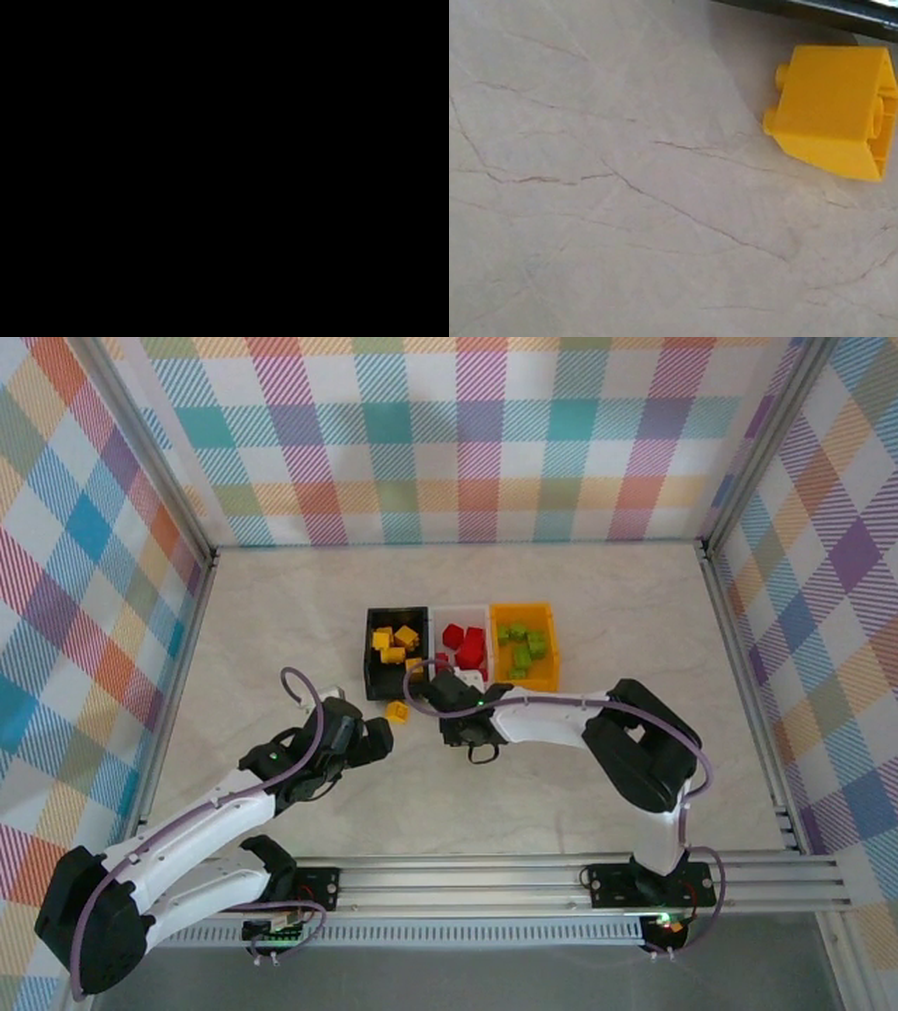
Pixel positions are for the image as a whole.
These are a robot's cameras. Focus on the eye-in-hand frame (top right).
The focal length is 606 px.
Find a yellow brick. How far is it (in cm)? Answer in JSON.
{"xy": [835, 112], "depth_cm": 17.6}
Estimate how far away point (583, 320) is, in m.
0.170
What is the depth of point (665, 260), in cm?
18.0
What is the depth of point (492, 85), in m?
0.175
